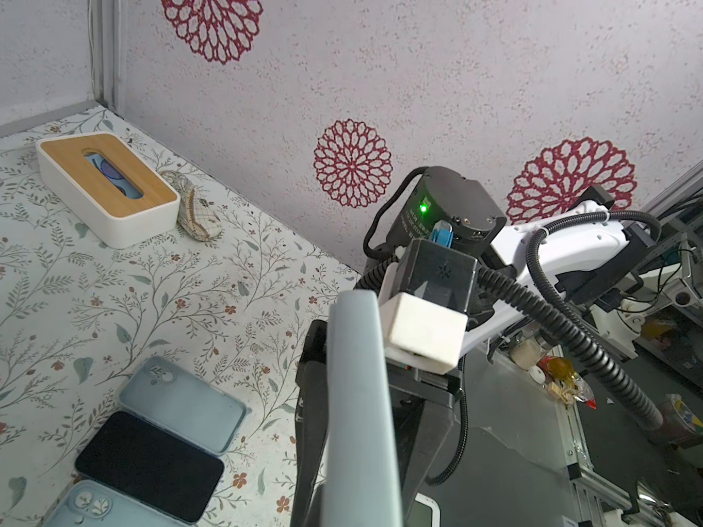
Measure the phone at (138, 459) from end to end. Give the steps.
Physical size ≈ 14.6 cm
Endpoints: (93, 437), (211, 496)
Size in the image = √((211 - 93)² + (496 - 437)²) = 132 px
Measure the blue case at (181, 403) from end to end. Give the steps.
Physical size ≈ 14.8 cm
Endpoints: (132, 376), (234, 433)
Size in the image = √((234 - 132)² + (433 - 376)²) = 117 px
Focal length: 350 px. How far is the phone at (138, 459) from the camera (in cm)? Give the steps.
Distance = focal length × physical size / size in the image = 350 × 14.6 / 132 = 38.7 cm
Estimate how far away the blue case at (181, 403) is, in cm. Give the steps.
Distance = focal length × physical size / size in the image = 350 × 14.8 / 117 = 44.3 cm
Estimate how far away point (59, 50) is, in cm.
64.0
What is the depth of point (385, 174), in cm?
72.1
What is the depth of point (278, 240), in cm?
73.5
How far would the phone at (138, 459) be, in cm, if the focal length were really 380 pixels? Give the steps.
Distance = focal length × physical size / size in the image = 380 × 14.6 / 132 = 42.0 cm
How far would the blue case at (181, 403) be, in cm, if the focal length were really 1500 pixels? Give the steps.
Distance = focal length × physical size / size in the image = 1500 × 14.8 / 117 = 189.7 cm
